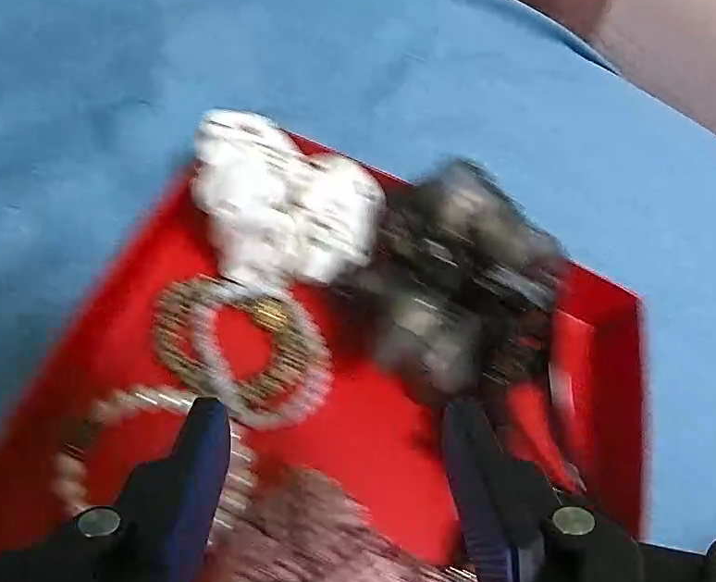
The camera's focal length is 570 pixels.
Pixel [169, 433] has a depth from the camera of 19.7 centimetres.
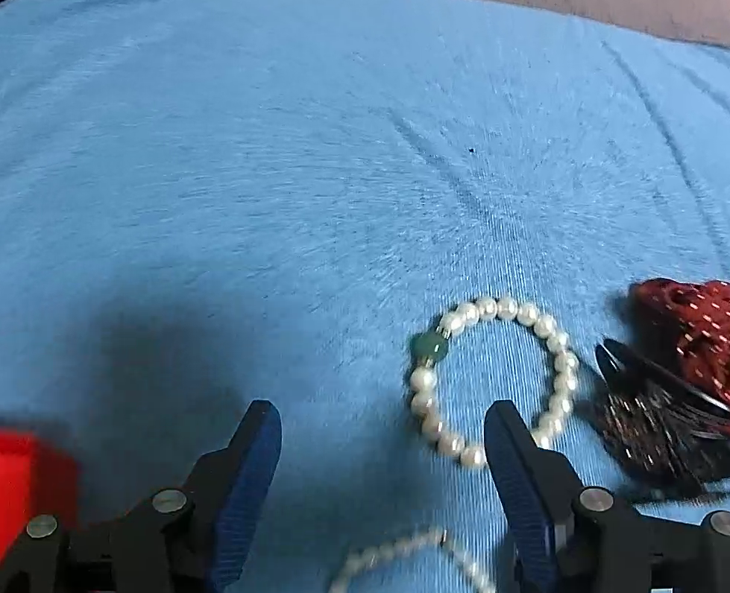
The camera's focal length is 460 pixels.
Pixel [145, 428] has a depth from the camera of 14.7 centimetres.
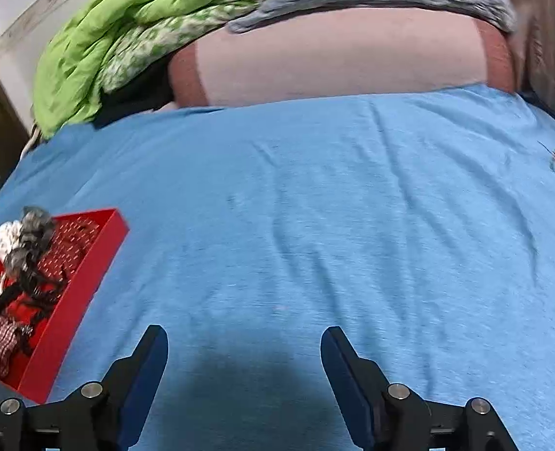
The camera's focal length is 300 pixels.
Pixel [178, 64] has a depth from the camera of 59.5 centimetres.
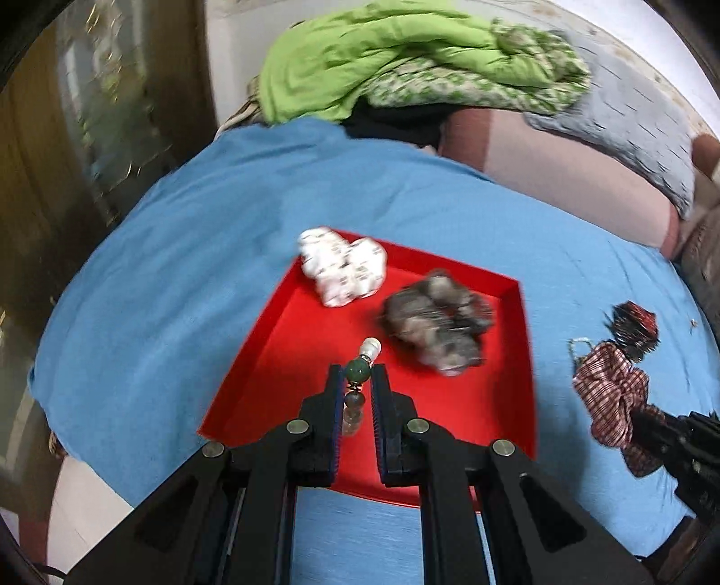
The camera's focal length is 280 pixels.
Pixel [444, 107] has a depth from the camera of 50.1 centimetres.
